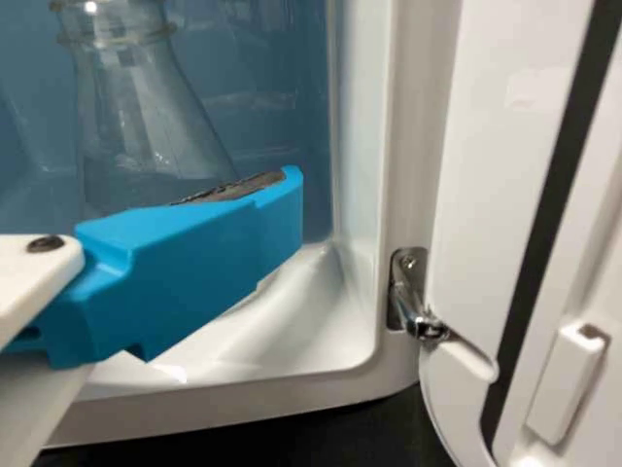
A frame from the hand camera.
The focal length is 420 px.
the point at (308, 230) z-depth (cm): 22.6
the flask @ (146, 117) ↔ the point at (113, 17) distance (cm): 3.2
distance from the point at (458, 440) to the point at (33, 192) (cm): 30.8
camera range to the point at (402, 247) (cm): 13.1
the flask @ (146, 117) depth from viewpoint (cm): 15.4
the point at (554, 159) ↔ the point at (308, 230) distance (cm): 15.1
